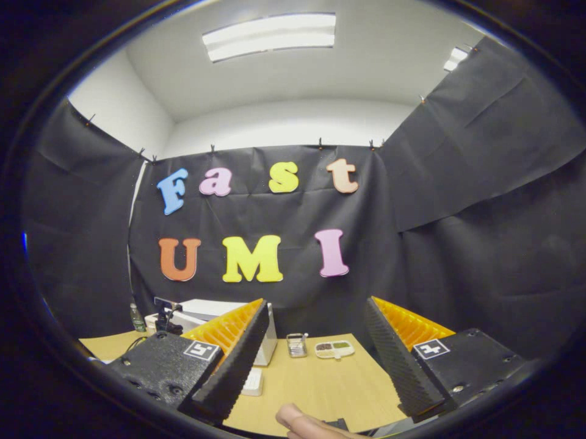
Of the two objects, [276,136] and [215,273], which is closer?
[215,273]

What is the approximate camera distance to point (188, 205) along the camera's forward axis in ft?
3.887

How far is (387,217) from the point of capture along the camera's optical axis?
110.3 cm

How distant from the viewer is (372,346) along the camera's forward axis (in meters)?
0.848

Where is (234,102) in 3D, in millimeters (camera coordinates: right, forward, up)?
(-821, 2072, 1770)

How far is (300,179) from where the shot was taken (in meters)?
1.252

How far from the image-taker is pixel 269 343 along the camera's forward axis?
0.651 m

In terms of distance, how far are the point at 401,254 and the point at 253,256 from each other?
0.870 meters

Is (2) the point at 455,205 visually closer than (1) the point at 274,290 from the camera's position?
Yes

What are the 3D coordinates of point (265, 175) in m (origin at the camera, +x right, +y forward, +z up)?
(-0.185, 1.272, 0.336)

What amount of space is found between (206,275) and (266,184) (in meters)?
0.755

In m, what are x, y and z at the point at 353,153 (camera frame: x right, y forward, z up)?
(0.431, 1.304, 0.552)

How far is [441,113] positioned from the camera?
0.607 metres

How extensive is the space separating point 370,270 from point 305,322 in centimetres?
50.1

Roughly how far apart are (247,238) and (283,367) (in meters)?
0.817

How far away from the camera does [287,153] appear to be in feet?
4.330

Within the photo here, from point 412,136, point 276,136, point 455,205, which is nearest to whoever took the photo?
point 455,205

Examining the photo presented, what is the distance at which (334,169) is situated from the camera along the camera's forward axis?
125.4 cm

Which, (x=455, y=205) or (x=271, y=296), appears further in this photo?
(x=271, y=296)

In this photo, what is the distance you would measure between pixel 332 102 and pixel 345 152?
137.0cm

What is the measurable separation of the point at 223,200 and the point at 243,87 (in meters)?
1.864

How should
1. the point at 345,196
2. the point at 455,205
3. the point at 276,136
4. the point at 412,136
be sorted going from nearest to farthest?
the point at 455,205 → the point at 412,136 → the point at 345,196 → the point at 276,136

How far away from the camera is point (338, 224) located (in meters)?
1.126
